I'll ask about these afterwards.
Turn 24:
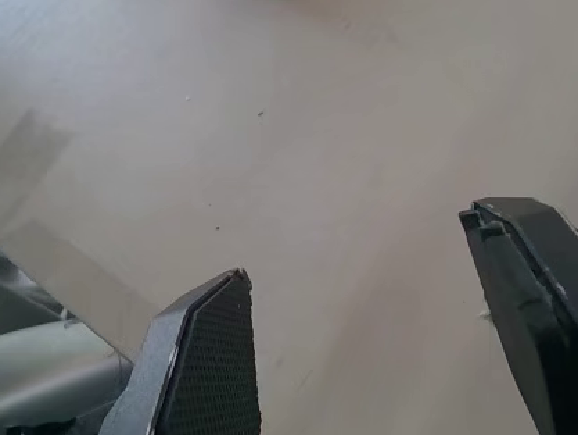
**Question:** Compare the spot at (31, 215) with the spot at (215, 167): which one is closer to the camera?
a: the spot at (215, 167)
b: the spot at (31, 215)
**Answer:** a

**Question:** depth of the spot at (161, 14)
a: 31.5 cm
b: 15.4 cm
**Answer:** a

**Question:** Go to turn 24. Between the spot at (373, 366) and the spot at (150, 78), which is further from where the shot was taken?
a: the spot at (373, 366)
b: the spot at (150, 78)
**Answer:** b

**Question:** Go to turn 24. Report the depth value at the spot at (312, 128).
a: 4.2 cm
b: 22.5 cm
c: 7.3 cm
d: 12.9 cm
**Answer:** b

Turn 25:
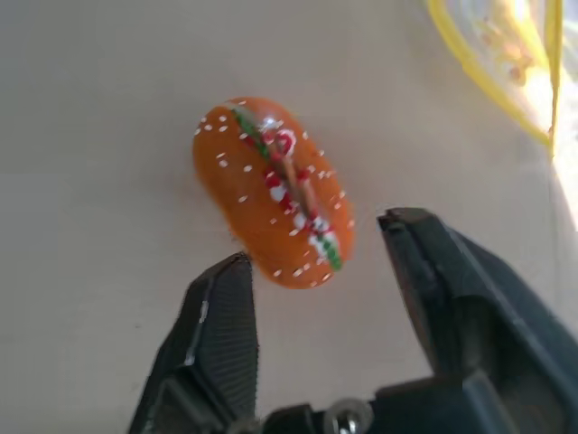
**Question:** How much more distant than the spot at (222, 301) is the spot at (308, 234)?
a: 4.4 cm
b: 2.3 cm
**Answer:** a

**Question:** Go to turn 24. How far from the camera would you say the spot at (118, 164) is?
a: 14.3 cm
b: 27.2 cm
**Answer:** b

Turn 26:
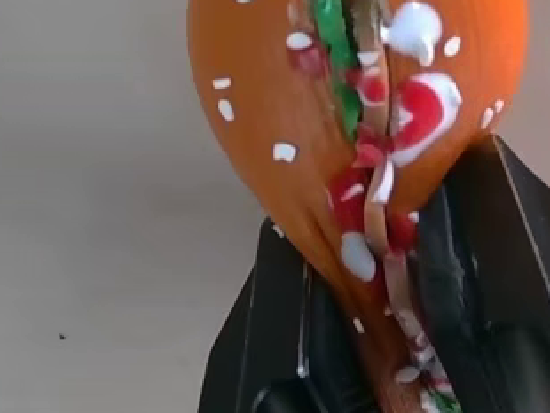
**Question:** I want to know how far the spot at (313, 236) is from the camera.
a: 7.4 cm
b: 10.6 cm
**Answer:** a

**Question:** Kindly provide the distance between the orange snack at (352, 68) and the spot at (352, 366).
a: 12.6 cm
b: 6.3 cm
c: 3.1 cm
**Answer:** c

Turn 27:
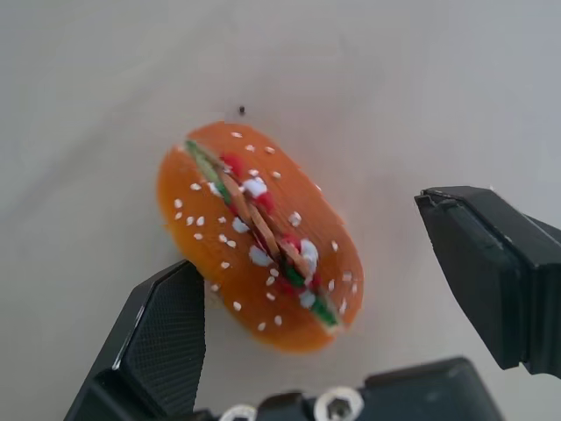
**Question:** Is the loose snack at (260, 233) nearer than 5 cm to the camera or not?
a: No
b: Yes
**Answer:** a

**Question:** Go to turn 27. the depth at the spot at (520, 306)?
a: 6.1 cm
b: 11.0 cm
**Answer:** a

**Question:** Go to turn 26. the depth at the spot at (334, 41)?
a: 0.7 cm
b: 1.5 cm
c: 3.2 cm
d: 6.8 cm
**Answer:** d

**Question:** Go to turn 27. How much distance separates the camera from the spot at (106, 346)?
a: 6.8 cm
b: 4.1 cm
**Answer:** a

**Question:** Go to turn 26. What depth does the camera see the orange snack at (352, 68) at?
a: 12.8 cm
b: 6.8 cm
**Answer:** b

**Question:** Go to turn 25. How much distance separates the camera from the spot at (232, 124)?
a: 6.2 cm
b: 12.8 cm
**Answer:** b

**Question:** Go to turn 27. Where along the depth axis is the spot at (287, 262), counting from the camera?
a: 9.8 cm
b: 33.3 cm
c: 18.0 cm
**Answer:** a

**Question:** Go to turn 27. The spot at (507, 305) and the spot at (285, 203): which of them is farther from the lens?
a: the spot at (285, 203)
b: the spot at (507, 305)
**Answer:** a

